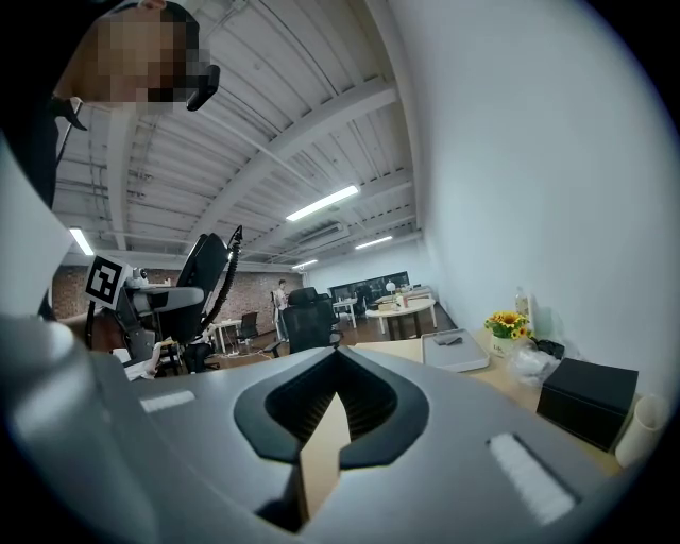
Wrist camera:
In terms of distance from the camera, does point [424, 134] exceed the handset at [202, 279]? -> Yep.
Guess how far point [357, 159] is from the lens. A rough figure will do. -> Point [357, 159] sits about 2.2 m away.
How far is point [451, 300] from where the picture was taken? A rough figure will do. -> I'd estimate 2.5 m.
Tell me the distance from the camera to point [301, 244]. A rough figure will do. -> About 4.5 m from the camera.
Which object has the greater depth, point [304, 183] or point [264, 221]? -> Point [264, 221] lies farther out.
Give me the range from the camera to point [285, 250]. A rough figure will do. -> 5.0 m, roughly.
